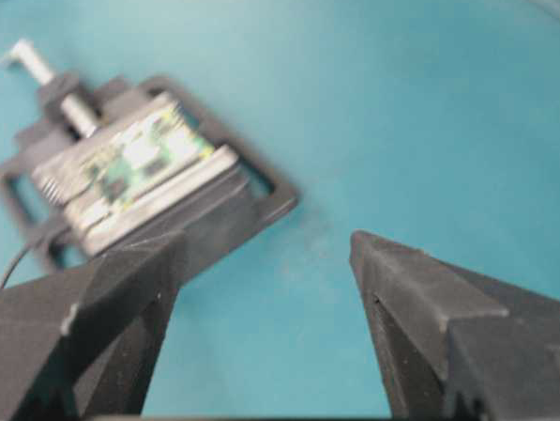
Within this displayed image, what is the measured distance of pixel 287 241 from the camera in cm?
38.8

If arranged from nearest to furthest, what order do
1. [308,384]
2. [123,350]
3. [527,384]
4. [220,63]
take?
[527,384]
[123,350]
[308,384]
[220,63]

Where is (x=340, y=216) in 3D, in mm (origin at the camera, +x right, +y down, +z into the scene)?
(39, 4, 395)

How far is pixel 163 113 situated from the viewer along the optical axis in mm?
402

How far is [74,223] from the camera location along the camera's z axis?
0.338 meters

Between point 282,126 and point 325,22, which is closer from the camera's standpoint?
point 282,126

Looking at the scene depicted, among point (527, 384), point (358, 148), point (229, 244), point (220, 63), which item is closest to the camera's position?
point (527, 384)

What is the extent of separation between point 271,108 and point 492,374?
0.422m

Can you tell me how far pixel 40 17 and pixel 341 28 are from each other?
1.066ft

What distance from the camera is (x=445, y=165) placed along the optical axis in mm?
411

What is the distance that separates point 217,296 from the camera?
369mm

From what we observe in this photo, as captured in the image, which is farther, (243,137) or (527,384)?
(243,137)

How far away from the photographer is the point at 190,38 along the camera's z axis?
57.0 cm

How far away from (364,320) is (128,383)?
23.4 cm

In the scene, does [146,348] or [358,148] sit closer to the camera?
[146,348]

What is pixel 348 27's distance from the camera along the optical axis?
21.30 inches

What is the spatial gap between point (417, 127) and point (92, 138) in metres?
0.226

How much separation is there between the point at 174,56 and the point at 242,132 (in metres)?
0.136

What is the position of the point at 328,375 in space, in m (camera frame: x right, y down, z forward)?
(0.026, 0.087, 0.323)

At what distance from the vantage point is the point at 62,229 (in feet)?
1.339

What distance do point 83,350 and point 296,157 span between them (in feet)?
1.184

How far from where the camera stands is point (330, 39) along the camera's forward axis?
533 mm

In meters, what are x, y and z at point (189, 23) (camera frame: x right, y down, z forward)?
(-0.087, -0.179, 0.587)
